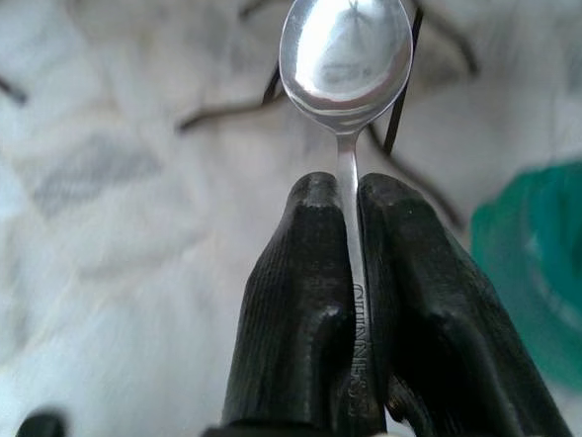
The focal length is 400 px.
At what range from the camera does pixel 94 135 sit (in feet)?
2.85

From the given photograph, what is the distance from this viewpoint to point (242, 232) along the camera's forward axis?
798mm

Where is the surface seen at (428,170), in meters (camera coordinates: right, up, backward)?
(0.302, 0.106, -0.875)

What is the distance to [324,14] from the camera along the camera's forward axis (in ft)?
0.37

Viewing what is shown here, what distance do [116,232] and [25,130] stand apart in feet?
1.12

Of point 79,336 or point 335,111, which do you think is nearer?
point 335,111

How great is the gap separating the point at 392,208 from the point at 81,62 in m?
1.10

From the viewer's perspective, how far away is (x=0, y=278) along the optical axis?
0.73 m

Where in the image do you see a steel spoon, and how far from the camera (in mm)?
[347, 41], 113 mm

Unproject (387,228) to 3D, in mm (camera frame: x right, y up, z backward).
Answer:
(16, -2, -68)

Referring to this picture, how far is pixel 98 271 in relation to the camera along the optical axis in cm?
74.4

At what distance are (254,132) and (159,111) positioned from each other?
226 millimetres

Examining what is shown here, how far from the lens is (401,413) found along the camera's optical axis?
0.216ft

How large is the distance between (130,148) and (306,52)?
2.732 ft

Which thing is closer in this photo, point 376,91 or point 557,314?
point 376,91

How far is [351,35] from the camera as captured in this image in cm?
11.2

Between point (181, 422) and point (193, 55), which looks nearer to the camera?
point (181, 422)

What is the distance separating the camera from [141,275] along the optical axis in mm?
745
